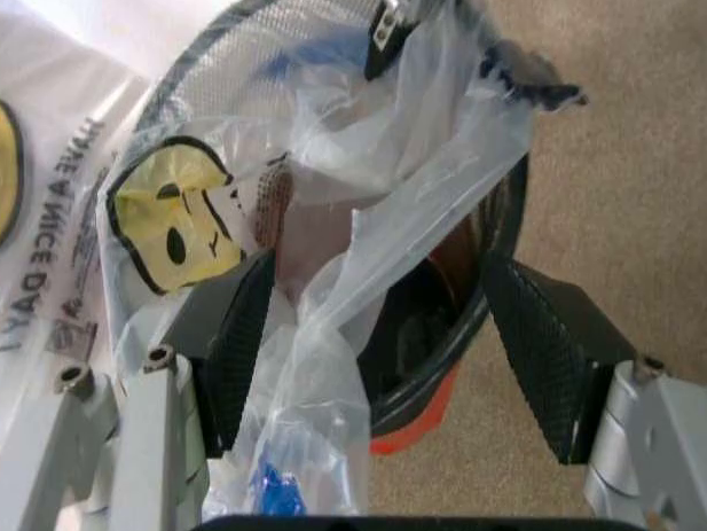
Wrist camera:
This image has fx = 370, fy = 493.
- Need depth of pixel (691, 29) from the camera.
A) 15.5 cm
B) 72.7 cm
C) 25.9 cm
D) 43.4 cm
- D
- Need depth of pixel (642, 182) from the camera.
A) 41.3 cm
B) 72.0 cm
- A
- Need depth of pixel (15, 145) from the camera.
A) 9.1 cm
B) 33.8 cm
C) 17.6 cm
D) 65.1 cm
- B
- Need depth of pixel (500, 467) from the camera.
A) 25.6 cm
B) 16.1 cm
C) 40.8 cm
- C
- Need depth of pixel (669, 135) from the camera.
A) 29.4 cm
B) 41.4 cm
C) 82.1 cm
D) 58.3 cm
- B
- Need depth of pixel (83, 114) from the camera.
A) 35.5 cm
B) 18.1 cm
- A
